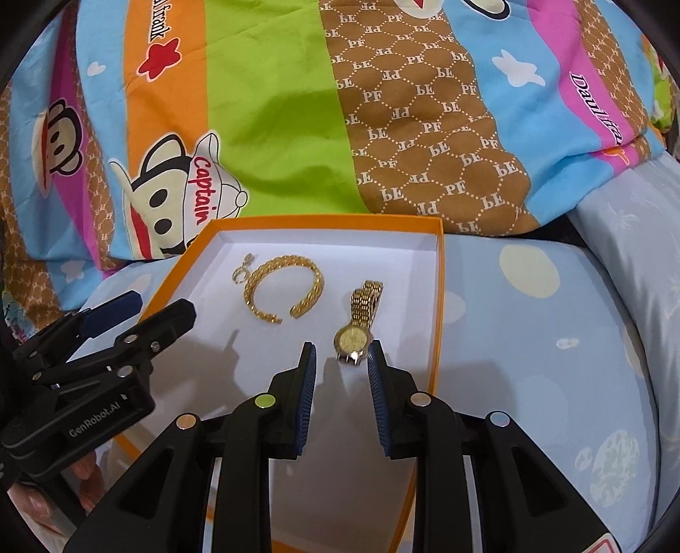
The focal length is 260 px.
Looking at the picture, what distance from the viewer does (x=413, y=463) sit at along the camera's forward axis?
10.3cm

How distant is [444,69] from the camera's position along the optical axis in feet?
0.575

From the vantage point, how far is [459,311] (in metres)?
0.152

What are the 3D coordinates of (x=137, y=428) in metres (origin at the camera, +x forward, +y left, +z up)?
(0.133, 0.154, -0.108)

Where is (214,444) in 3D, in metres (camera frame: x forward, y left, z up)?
(0.062, 0.038, -0.048)

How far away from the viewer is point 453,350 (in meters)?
0.137

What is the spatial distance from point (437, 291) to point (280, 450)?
0.124m

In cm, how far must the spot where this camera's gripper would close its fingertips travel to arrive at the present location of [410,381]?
4.8

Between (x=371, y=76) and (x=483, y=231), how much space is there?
6.85 inches

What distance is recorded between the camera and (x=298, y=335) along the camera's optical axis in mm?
162

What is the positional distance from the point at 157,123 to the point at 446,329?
375 millimetres

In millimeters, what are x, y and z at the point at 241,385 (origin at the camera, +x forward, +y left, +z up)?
(148, 62, -61)

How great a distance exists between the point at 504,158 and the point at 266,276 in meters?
0.214

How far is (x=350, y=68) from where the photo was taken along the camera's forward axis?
0.620ft

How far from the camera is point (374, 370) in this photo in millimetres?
97

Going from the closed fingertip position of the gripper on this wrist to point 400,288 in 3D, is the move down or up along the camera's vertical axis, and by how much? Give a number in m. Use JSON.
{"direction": "up", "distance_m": 0.035}

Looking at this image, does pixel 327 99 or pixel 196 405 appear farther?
pixel 327 99

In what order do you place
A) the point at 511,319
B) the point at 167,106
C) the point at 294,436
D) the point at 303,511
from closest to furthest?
1. the point at 294,436
2. the point at 303,511
3. the point at 511,319
4. the point at 167,106

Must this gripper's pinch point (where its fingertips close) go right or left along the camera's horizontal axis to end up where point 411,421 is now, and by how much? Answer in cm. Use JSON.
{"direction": "right", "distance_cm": 2.0}

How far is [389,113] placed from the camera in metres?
0.206

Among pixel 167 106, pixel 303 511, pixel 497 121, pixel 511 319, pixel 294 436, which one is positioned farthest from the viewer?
pixel 167 106

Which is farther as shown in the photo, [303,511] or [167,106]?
[167,106]

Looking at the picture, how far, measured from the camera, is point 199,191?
10.31 inches

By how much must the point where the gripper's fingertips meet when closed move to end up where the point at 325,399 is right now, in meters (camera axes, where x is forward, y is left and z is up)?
(0.005, 0.010, -0.025)

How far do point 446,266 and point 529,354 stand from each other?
8.3 centimetres

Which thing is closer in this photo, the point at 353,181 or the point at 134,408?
the point at 134,408

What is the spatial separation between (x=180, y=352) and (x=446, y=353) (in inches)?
7.37
